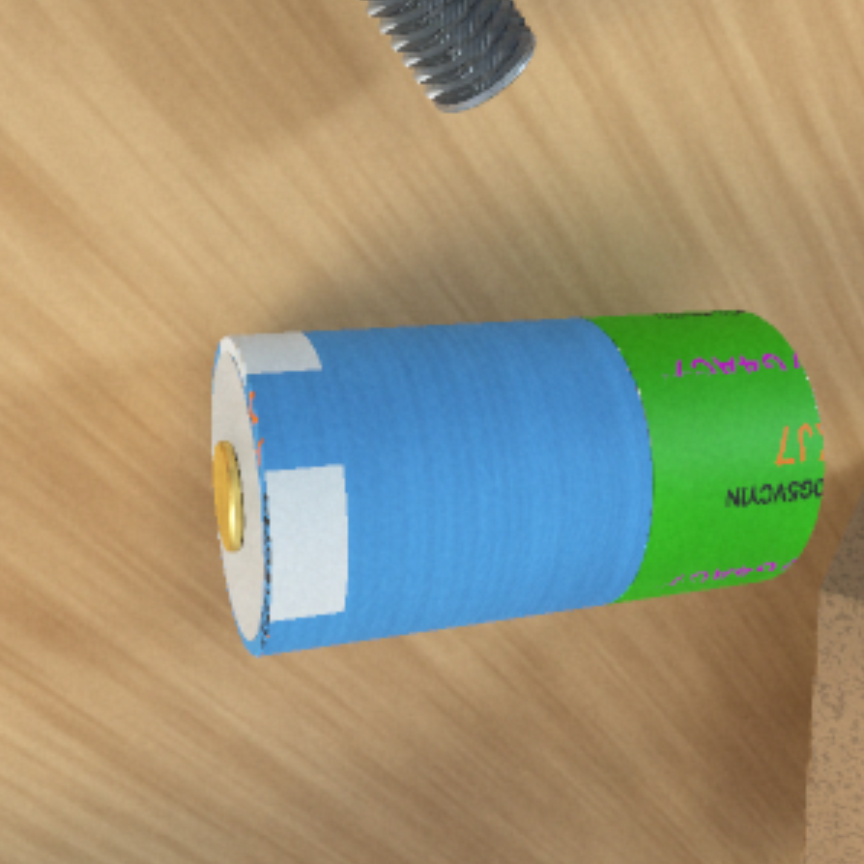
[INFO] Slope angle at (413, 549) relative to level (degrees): 9
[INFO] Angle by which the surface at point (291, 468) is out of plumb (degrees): 50
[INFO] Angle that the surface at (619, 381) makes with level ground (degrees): 61
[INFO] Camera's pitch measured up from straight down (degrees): 35
